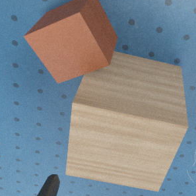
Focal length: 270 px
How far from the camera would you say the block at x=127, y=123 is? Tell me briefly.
Close to 11.7 cm.

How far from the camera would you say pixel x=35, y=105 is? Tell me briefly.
Close to 19.0 cm.

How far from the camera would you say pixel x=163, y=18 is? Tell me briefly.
Close to 13.5 cm.

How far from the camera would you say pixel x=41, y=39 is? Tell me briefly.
Close to 12.3 cm.

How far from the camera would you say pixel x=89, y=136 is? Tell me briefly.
Close to 12.6 cm.

